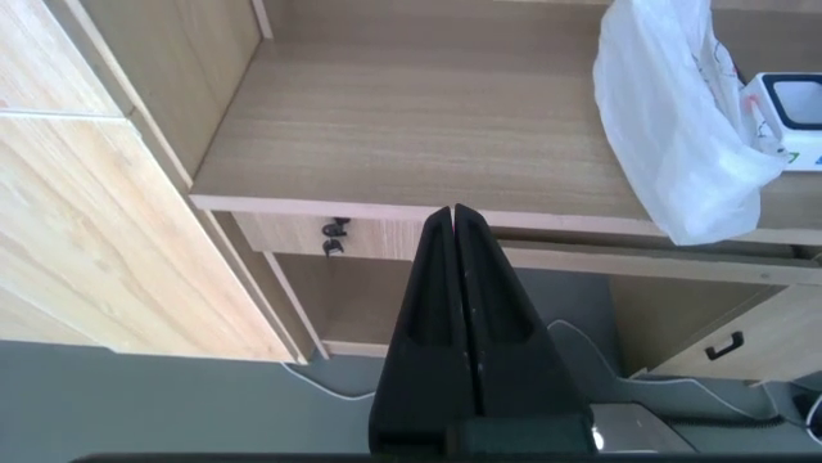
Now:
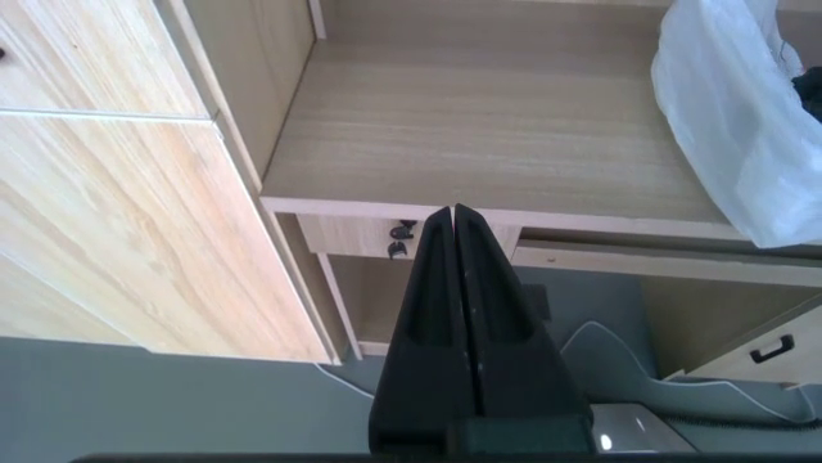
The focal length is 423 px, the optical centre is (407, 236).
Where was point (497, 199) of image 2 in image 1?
[426, 197]
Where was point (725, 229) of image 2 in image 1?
[648, 225]
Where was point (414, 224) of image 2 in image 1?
[347, 222]
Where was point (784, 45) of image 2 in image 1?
[718, 45]
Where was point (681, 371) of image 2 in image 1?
[644, 369]
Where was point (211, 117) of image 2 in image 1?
[124, 115]
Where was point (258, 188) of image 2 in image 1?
[189, 186]
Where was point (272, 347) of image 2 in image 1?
[234, 346]
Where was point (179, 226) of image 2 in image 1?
[116, 225]
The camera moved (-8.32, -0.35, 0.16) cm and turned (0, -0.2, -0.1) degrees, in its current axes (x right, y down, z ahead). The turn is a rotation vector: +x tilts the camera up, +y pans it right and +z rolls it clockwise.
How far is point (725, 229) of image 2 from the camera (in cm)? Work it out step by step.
Match in image 1: (648, 225)
Lens distortion: small
Without the rotation = (648, 225) rotated by (0, 0.2, 0.1) degrees = (650, 225)
Parallax in x = 650 - 725 = -75 px
Pixels from centre = 650 - 407 = 243 px
Depth = (focal length · move right - pixels from centre · move ahead) / parallax = (423 · (-8.32) - 243 · 0.16) / (-75) = (-3519.36 - 38.88) / (-75) = -3558.24 / (-75) = 47.4 cm
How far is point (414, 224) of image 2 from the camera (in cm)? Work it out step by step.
Match in image 1: (347, 222)
Lens distortion: small
Without the rotation = (347, 222) rotated by (0, 0.2, 0.1) degrees = (349, 222)
Parallax in x = 349 - 414 = -65 px
Pixels from centre = 349 - 407 = -58 px
Depth = (focal length · move right - pixels from centre · move ahead) / parallax = (423 · (-8.32) - (-58) · 0.16) / (-65) = (-3519.36 - (-9.28)) / (-65) = -3510.08 / (-65) = 54.0 cm
